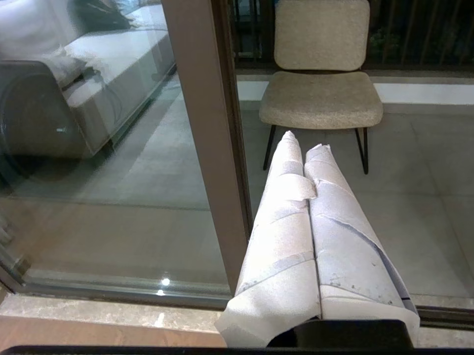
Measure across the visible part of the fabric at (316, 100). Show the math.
True size ≈ 58.6 cm
Opposite edges: (261, 100), (380, 100)
Apparent size = 380 - 261 = 119 px
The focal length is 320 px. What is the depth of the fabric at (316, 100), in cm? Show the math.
Depth = focal length * true size / apparent size = 320 * 58.6 / 119 = 157.6 cm
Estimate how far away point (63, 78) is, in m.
0.621
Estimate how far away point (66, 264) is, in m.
1.094
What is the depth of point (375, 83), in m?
2.022
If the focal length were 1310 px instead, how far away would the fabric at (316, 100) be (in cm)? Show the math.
Depth = focal length * true size / apparent size = 1310 * 58.6 / 119 = 645.1 cm
